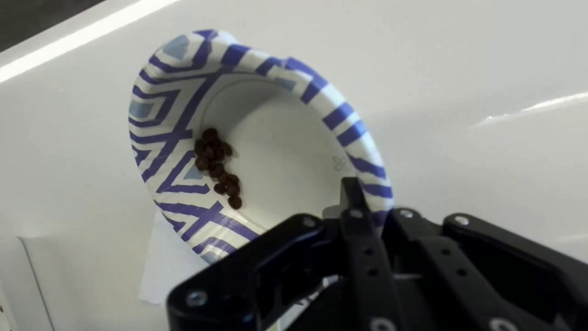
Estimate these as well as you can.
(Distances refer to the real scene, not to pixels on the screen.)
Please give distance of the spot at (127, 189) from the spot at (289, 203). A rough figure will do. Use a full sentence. The Euclidean distance from the spot at (127, 189) to the spot at (289, 203) measures 15 centimeters.
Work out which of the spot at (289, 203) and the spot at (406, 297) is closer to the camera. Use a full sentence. For the spot at (289, 203) versus the spot at (406, 297), closer to the camera is the spot at (406, 297).
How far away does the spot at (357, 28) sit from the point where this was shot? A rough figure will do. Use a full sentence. The distance between the lens and the spot at (357, 28) is 21 centimeters.
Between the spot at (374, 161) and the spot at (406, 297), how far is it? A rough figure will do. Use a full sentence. The spot at (374, 161) lies at a distance from the spot at (406, 297) of about 6 centimeters.
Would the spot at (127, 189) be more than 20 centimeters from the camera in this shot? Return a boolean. True
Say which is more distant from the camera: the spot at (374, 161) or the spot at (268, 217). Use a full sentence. Measured from the camera, the farther of the spot at (374, 161) and the spot at (268, 217) is the spot at (268, 217).
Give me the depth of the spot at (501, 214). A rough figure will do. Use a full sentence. The spot at (501, 214) has a depth from the camera of 20 centimeters.
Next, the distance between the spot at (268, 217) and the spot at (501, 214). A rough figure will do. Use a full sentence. The distance separating the spot at (268, 217) and the spot at (501, 214) is roughly 14 centimeters.
